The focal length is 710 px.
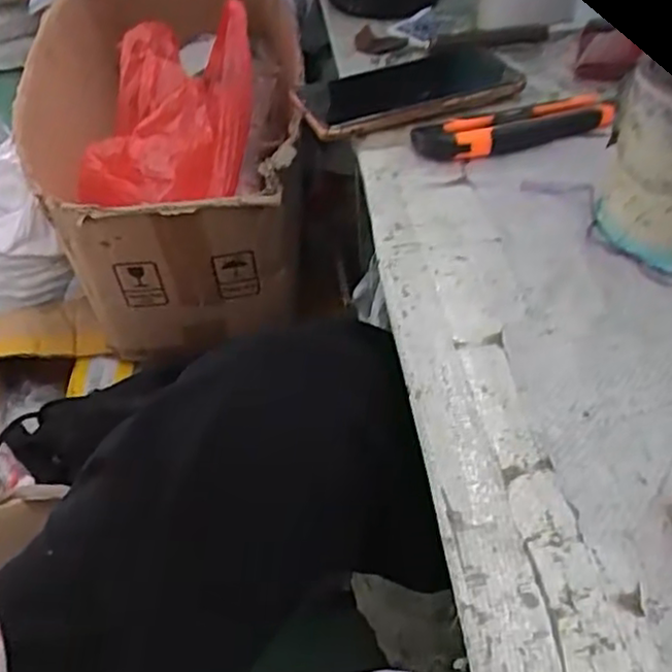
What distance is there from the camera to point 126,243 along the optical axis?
649 mm

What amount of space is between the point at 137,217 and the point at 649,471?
465mm

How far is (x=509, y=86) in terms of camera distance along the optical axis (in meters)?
0.52

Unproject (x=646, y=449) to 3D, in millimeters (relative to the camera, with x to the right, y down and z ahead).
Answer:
(137, 50, 314)

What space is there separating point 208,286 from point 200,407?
1.177 ft

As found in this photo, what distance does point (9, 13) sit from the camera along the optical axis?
6.422 ft

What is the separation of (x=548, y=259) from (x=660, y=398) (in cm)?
10.6

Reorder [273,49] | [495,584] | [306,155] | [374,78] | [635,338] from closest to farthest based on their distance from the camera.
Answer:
[495,584]
[635,338]
[374,78]
[306,155]
[273,49]

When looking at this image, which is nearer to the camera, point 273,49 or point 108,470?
point 108,470

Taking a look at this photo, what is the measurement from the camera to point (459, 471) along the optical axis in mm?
304

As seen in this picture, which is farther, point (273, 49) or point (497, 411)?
point (273, 49)

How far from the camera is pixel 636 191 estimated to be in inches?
14.81

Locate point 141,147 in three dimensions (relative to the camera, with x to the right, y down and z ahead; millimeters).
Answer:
(-186, -180, 683)

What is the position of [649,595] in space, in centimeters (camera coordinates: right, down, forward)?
(11.8, 9.7, 26.7)

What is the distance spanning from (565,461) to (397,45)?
16.45 inches

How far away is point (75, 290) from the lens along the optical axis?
2.917ft

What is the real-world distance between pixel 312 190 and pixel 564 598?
61.2 centimetres

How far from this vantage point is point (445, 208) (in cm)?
43.6

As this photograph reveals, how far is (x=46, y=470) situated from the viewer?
73.9 cm

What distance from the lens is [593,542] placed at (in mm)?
279

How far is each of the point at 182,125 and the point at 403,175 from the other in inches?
14.15

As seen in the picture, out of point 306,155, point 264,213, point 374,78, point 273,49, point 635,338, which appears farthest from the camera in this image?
point 273,49

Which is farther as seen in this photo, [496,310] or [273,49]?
[273,49]
